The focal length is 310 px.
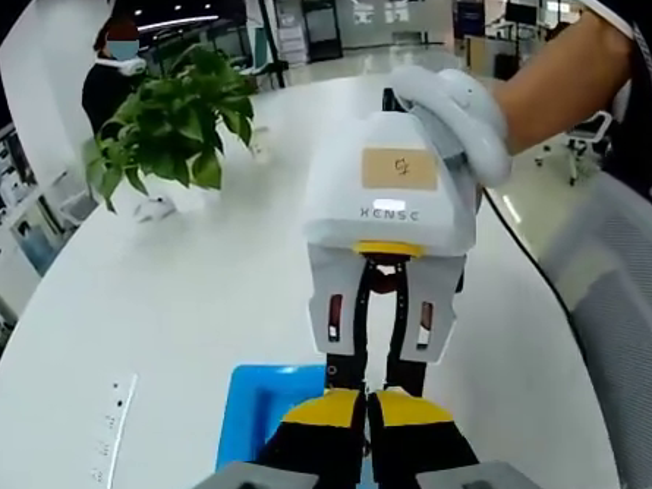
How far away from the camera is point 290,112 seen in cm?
112.1

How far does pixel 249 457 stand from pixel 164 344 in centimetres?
21.8

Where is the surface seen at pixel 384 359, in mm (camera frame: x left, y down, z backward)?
(-62, 126, -317)

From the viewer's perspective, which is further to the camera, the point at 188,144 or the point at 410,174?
the point at 188,144

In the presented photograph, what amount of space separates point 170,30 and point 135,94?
5.74 metres

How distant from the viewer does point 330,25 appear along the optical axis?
494.4 centimetres

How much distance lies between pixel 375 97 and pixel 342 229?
115.1 centimetres

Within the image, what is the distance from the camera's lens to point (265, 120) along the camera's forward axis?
1.10 metres

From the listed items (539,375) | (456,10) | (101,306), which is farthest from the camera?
(456,10)

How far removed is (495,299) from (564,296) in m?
0.12

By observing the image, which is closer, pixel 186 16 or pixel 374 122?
pixel 374 122

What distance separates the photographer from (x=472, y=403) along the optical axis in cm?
25.3

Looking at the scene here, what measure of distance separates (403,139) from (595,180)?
1.156ft

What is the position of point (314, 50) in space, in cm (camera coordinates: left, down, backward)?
(34.4, -390.0, -536.3)

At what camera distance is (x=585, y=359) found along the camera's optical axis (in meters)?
0.25

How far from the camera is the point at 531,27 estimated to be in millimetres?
3141

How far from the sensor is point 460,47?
4362 millimetres

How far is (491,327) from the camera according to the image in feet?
1.02

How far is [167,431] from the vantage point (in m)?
0.29

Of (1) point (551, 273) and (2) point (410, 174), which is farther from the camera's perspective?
(1) point (551, 273)

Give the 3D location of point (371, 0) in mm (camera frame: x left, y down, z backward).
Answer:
(-682, -4590, -4437)

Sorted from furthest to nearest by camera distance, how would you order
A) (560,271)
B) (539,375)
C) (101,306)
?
(101,306) → (560,271) → (539,375)

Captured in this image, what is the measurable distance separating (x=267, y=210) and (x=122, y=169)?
0.30 meters
